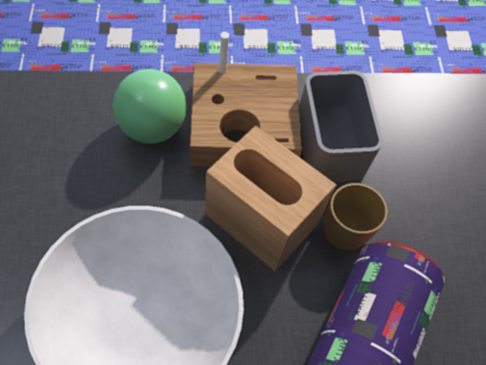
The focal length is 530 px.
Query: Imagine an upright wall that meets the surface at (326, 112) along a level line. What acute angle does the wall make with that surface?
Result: 89°
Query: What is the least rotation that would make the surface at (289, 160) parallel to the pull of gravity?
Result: 90°
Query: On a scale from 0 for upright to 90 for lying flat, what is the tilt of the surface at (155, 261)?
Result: 57°
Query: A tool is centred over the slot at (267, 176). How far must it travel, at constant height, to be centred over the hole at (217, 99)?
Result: 0.113 metres
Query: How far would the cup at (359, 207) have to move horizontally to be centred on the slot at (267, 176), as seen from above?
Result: 0.079 metres
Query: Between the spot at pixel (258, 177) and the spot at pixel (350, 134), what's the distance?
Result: 0.124 metres
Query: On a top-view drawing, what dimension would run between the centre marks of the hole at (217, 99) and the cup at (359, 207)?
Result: 0.164 metres
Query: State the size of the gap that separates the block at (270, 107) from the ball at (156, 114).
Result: 0.005 metres
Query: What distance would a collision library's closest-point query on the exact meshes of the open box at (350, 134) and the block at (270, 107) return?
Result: 0.004 metres
